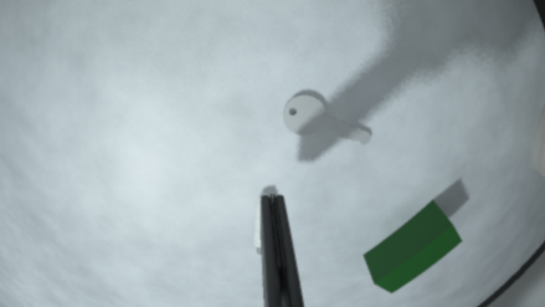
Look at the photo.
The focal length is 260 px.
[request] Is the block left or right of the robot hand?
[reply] right
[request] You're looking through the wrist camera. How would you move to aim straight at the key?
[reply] 2.5 centimeters to the right; 3.6 centimeters up
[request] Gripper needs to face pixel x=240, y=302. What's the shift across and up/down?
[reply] 1.9 centimeters to the left; 14.7 centimeters down
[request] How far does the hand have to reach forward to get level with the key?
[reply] around 2.9 centimeters
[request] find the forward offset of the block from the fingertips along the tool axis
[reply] around 0.6 centimeters
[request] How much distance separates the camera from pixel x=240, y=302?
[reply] around 20.0 centimeters
